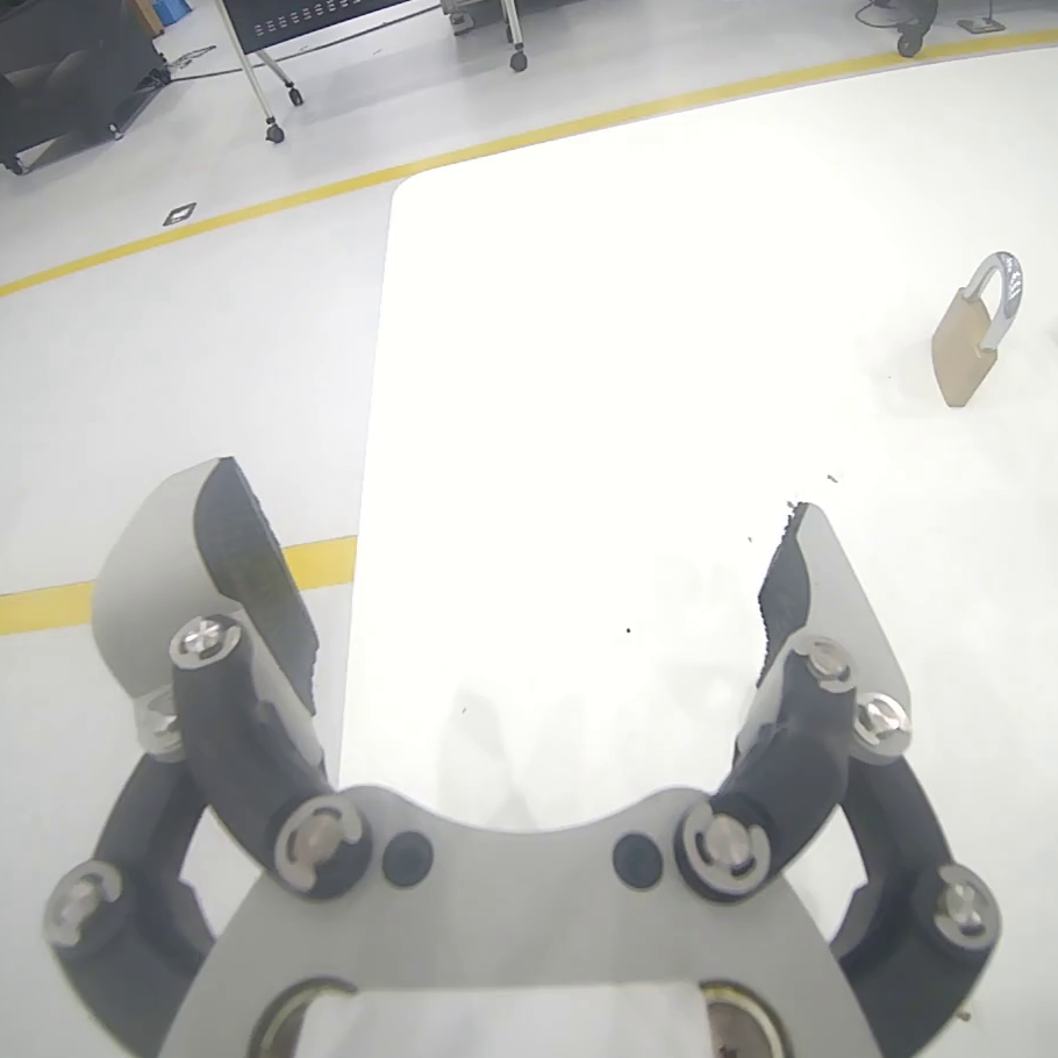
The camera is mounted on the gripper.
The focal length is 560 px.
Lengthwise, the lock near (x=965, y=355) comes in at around 6 cm.
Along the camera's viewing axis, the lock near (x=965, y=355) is 24 cm out.
